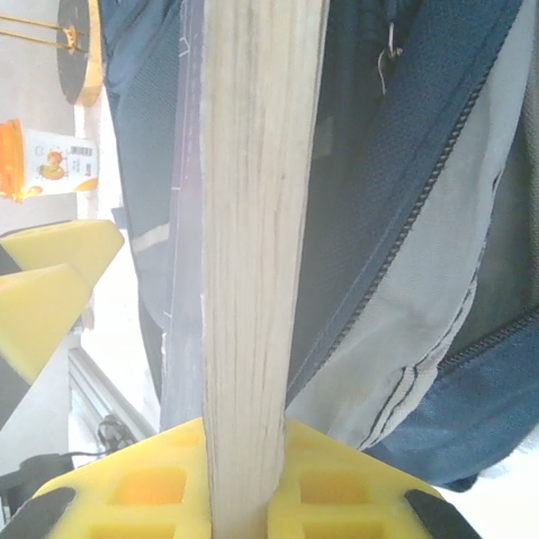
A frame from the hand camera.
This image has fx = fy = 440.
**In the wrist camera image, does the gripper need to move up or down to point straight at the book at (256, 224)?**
up

